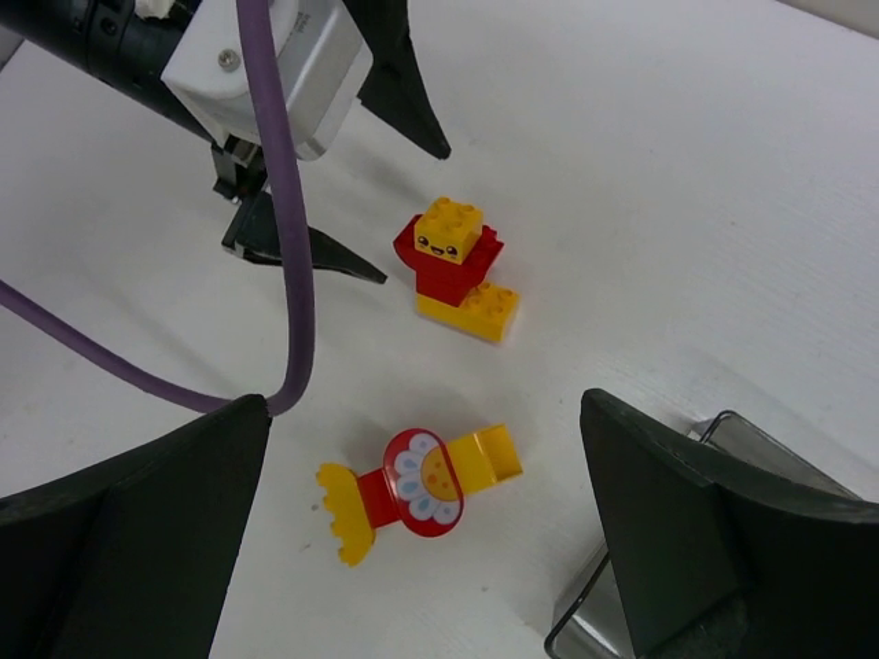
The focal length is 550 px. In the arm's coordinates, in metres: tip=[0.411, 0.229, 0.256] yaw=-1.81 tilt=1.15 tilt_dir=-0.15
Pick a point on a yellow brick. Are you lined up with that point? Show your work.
Yellow brick: at (449, 227)
Where the gripper would land, going straight down: (491, 443)
Gap right in the image ≈ -0.016 m
Gap up in the image ≈ 0.122 m
Image right, in the arm's axes = (cos(yaw), sin(yaw)) = (cos(-1.81), sin(-1.81)) = (-0.237, -0.972)
Image up, in the arm's axes = (-sin(yaw), cos(yaw)) = (0.972, -0.237)
Move = gap right · image right + gap up · image up = -0.016 · (-0.237, -0.972) + 0.122 · (0.972, -0.237) = (0.122, -0.013) m
New position = tip + move = (0.411, 0.229) + (0.122, -0.013) = (0.533, 0.216) m
Distance to move = √(0.122² + (-0.013)²) = 0.123 m
Lined up (within 0.02 m)? 0.123 ≥ 0.02, so no
